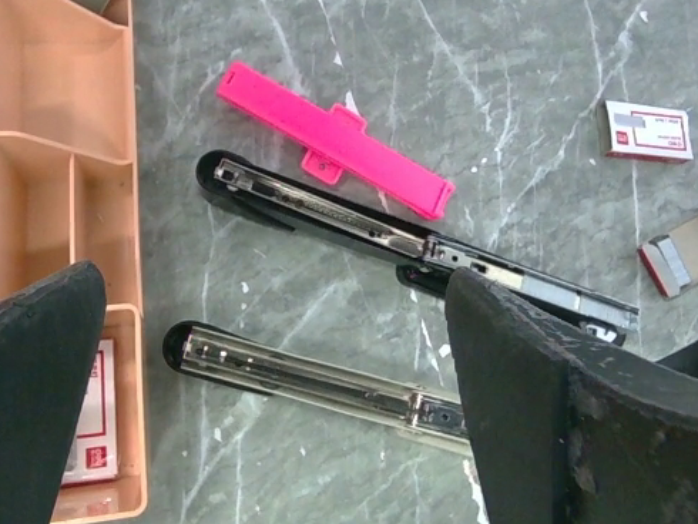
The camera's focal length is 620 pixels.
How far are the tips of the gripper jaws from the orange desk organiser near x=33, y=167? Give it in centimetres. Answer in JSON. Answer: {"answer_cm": 21}
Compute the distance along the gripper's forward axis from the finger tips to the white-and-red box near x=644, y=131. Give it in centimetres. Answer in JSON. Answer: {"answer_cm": 24}
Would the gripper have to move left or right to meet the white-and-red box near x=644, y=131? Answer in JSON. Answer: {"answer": "right"}
